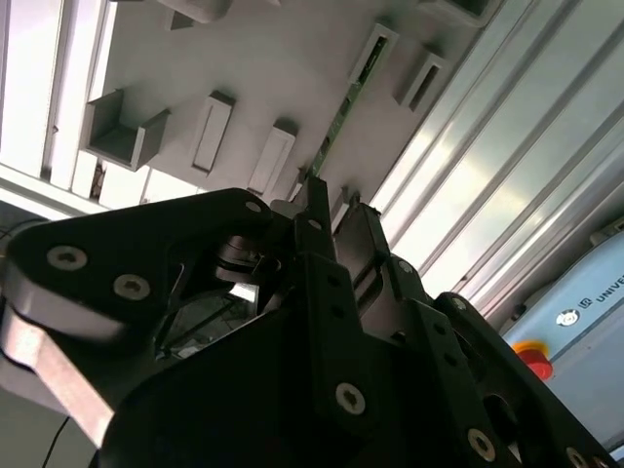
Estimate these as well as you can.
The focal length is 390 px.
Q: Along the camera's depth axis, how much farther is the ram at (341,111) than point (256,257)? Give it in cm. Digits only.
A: 15.2
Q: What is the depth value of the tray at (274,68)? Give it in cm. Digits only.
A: 25.3
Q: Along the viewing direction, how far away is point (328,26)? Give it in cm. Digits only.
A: 23.9
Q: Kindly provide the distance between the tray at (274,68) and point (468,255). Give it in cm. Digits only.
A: 22.0
